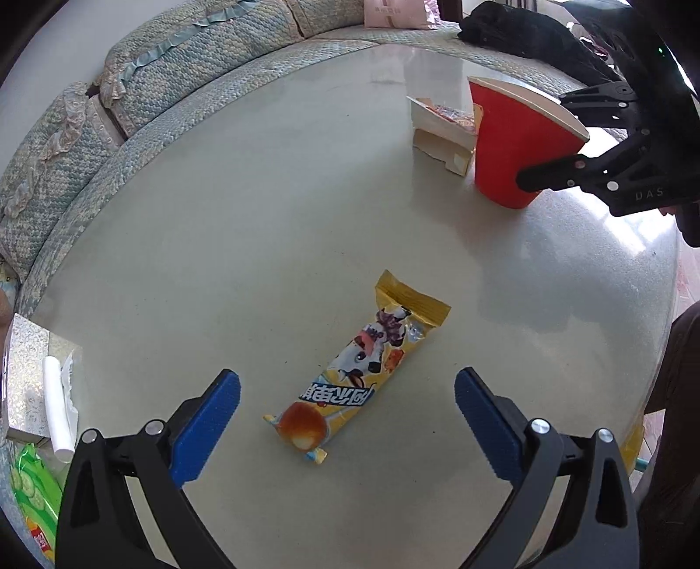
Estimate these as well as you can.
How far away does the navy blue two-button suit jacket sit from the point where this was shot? Can't see any navy blue two-button suit jacket
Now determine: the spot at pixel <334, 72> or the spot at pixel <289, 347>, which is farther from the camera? The spot at pixel <334, 72>
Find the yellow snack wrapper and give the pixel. <357, 372>
